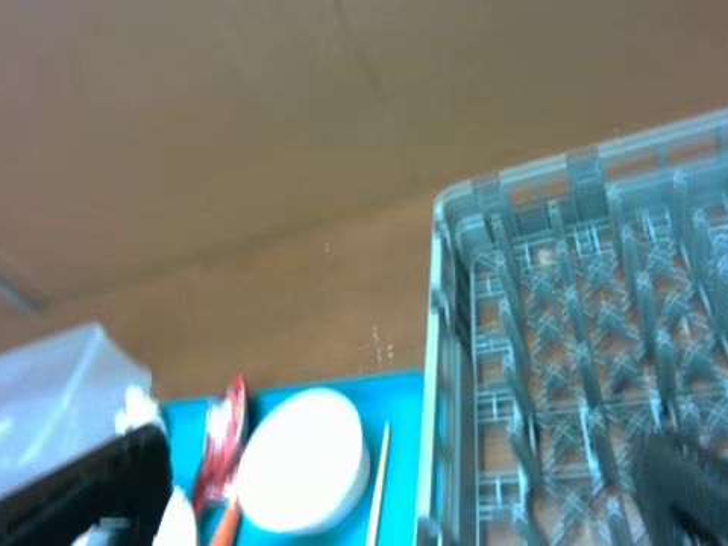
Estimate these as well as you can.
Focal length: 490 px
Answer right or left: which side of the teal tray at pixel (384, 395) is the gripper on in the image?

Right

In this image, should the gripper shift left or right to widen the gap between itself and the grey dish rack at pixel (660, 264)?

Left

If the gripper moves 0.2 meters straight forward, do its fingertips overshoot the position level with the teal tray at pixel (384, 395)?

No

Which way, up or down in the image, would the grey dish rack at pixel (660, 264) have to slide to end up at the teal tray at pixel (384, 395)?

Down

